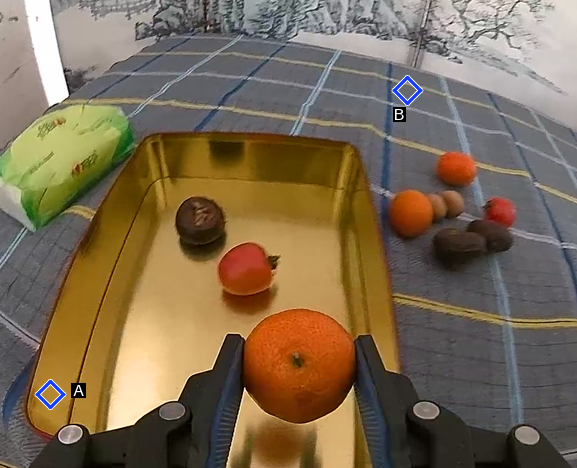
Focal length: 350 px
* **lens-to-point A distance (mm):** 131
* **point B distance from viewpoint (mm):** 502
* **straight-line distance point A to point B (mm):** 573
